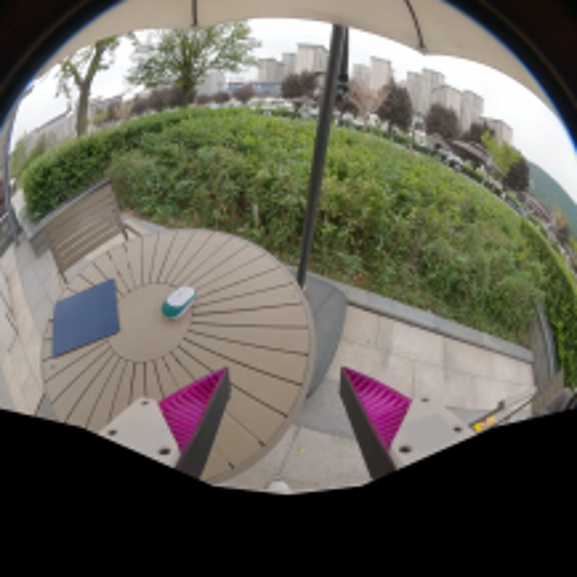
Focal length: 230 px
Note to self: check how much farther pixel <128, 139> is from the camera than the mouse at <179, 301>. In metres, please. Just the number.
1.76
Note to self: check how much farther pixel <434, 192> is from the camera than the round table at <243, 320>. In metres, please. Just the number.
0.72
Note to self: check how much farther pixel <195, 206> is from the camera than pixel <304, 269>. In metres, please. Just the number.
0.78
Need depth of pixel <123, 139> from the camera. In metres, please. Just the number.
2.21
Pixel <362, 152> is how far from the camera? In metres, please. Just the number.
1.30
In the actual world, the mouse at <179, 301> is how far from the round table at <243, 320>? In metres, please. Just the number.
0.15
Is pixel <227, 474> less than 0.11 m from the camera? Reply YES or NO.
NO.
